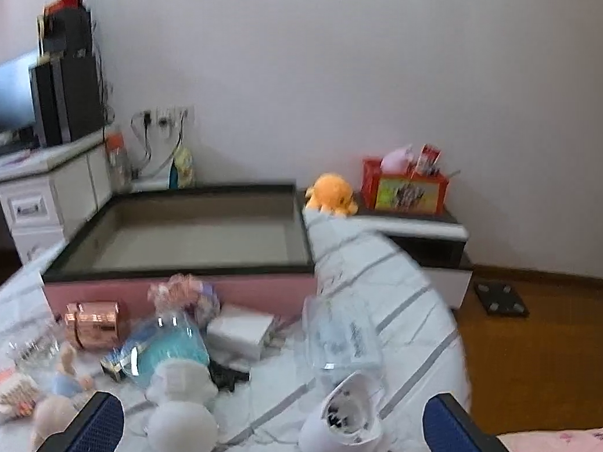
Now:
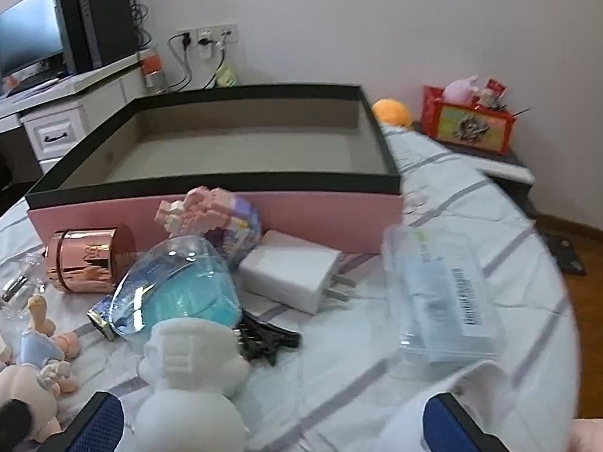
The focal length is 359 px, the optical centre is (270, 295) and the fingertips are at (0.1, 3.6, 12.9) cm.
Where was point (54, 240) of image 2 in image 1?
[69, 310]
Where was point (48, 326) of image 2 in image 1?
[72, 371]
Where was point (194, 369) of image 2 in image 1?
[186, 389]
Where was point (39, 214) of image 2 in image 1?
[52, 290]
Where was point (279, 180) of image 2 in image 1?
[230, 271]
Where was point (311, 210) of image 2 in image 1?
[254, 288]
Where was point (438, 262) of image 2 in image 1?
[339, 320]
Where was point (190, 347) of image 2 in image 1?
[183, 375]
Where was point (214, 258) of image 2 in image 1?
[190, 324]
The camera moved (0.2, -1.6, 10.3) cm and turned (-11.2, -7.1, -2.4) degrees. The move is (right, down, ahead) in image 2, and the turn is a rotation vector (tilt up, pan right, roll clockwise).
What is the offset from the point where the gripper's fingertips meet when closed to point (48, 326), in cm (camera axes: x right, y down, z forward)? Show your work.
In image 1: (72, 371)
Lens distortion: large, but it mostly cancels out here
Without the rotation = (72, 371) rotated by (11.2, 7.1, 2.4) degrees = (128, 291)
Shift in x = 128 - 48 = 80 px
Pixels from centre = 128 - 270 = -142 px
Depth = (focal length · move right - pixels from centre · move ahead) / shift = (359 · 0.2 - (-142) · 10.3) / 80 = (71.8 - (-1462.6)) / 80 = 1534.4 / 80 = 19.2 cm
Right of the camera ≈ -13.9 cm
Down from the camera ≈ 1.9 cm
Offset = (right, down, depth) - fingertips = (-13.9, 1.9, 19.2) - (0.1, 3.6, 12.9) = (-14.0, -1.7, 6.3) cm
Between the fingers? no
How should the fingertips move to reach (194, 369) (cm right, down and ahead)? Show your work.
In image 1: (186, 389)
Lens distortion: small
Without the rotation = (186, 389) rotated by (11.2, 7.1, 2.4) degrees = (232, 313)
Shift in y = 313 - 369 = -56 px
Pixels from centre = 313 - 295 = 18 px
Depth = (focal length · move down - pixels from centre · move ahead) / shift = (359 · (-1.6) - 18 · 10.3) / (-56) = (-574.4 - 185.4) / (-56) = -759.8 / (-56) = 13.6 cm
Right of the camera ≈ -3.0 cm
Down from the camera ≈ 2.9 cm
Offset = (right, down, depth) - fingertips = (-3.0, 2.9, 13.6) - (0.1, 3.6, 12.9) = (-3.1, -0.7, 0.7) cm
Between the fingers? maybe
